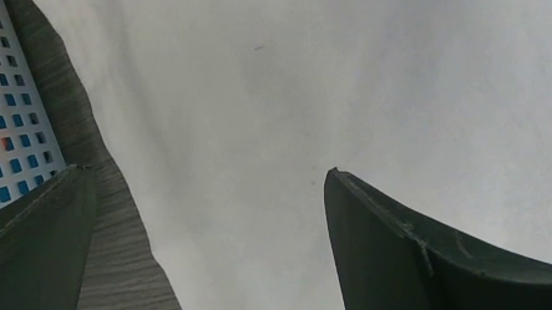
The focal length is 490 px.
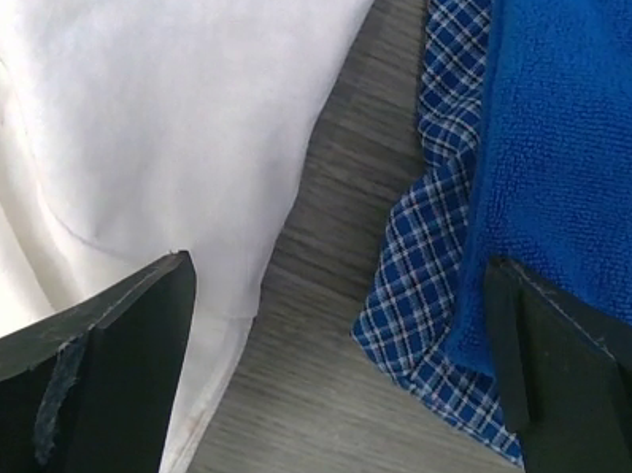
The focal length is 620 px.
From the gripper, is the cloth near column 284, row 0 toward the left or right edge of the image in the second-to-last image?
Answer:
Right.
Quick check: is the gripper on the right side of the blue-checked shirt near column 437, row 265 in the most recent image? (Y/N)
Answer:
N.
